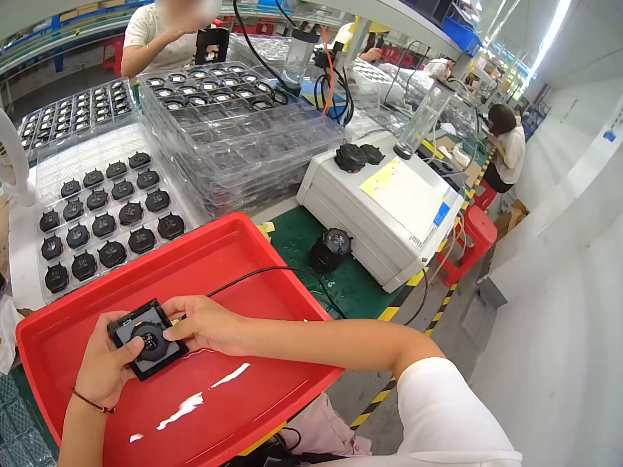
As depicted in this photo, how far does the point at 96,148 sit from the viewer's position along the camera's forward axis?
0.440 metres

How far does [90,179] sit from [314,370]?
0.554 m

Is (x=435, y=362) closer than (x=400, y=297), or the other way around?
(x=435, y=362)

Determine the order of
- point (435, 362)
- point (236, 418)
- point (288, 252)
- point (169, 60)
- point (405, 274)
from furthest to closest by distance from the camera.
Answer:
1. point (169, 60)
2. point (288, 252)
3. point (405, 274)
4. point (236, 418)
5. point (435, 362)

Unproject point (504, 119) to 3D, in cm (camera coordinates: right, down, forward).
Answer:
(159.3, -91.8, 154.9)

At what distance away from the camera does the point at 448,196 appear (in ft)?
1.834

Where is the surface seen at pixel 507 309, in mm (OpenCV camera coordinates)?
(1659, 635, 1685)

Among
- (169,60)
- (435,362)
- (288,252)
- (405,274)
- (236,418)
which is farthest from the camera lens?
(169,60)

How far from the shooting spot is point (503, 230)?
1.981 m

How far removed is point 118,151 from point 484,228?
180.8 centimetres

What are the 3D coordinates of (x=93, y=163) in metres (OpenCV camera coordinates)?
(-0.481, -0.157, 0.414)

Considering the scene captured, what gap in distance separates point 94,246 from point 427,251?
56.6 centimetres

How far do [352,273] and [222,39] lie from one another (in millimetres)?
821

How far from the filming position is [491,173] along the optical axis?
186.3cm

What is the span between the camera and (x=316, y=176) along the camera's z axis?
479 millimetres

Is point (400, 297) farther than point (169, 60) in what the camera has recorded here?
No

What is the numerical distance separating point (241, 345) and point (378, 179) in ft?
1.236

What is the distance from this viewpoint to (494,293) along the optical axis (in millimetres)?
1668

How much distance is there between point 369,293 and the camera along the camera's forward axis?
0.495 metres

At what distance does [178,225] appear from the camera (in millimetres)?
404

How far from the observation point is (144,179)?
43.7 cm

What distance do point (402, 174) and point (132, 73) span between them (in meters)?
0.909

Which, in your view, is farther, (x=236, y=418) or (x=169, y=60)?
(x=169, y=60)
